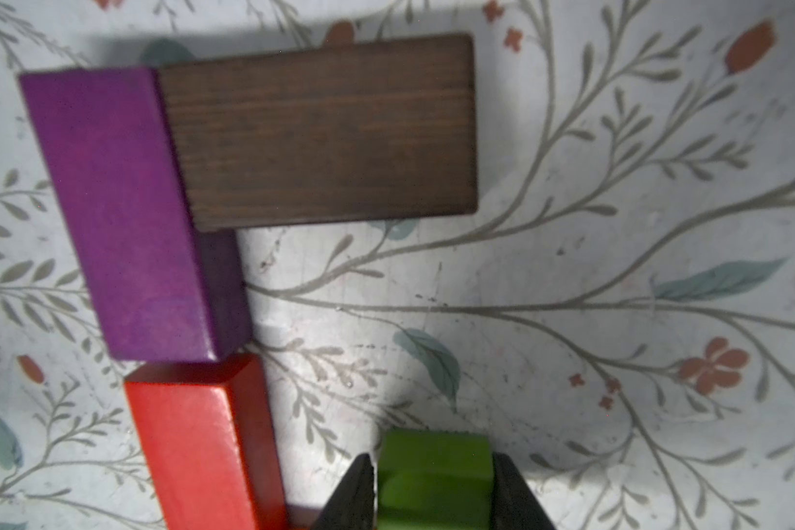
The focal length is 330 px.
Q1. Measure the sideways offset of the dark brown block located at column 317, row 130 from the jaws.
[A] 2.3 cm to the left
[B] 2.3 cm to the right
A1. [A]

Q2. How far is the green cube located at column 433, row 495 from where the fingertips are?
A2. 1.2 cm

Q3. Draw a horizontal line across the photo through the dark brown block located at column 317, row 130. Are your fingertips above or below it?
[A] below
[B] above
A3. [A]

